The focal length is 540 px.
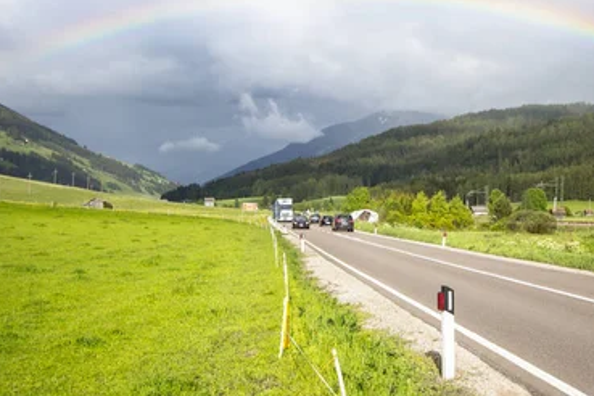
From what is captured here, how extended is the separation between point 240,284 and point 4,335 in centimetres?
709

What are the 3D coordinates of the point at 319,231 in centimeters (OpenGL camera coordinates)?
(269, -375, -6095)

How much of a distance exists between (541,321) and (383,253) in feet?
59.6

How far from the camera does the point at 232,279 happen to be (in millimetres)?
17785

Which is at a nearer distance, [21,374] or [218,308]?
[21,374]

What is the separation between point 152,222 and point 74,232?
65.4ft

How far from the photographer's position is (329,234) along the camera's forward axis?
171 feet

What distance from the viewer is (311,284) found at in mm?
16604

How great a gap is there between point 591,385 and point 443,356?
1748 millimetres

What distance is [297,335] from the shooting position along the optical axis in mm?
9236

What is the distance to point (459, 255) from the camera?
85.1ft

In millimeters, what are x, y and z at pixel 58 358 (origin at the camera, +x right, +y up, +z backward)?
(-3672, -2509, -9044)

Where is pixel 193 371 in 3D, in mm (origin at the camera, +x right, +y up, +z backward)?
(-1417, -2444, -7900)

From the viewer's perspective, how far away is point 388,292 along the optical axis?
14613mm

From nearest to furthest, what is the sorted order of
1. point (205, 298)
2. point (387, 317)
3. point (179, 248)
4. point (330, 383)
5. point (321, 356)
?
1. point (330, 383)
2. point (321, 356)
3. point (387, 317)
4. point (205, 298)
5. point (179, 248)

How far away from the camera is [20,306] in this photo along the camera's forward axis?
1352cm

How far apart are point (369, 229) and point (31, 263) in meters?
42.2

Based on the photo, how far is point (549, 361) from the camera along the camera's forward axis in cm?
697

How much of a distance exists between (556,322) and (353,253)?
752 inches

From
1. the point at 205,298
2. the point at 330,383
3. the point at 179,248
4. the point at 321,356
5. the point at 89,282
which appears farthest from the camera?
the point at 179,248

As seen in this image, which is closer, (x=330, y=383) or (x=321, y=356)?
(x=330, y=383)

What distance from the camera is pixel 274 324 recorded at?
10.7 metres

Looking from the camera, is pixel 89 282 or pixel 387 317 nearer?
pixel 387 317
